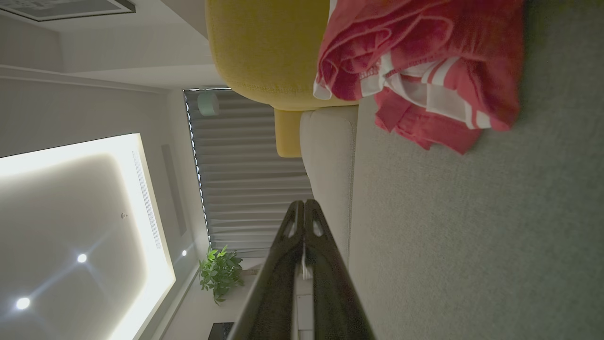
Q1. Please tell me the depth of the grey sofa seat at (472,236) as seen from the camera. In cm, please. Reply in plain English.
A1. Judging by eye, the grey sofa seat at (472,236) is 15.0 centimeters from the camera.

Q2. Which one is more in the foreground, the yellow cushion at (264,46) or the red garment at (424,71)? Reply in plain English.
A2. Between the red garment at (424,71) and the yellow cushion at (264,46), the nearer to the camera turns out to be the red garment.

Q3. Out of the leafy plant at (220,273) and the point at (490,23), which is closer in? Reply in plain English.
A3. Weighing the leafy plant at (220,273) against the point at (490,23) for camera distance, the nearer is the point at (490,23).

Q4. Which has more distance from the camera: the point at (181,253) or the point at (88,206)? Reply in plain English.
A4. Measured from the camera, the farther of the point at (88,206) and the point at (181,253) is the point at (181,253).

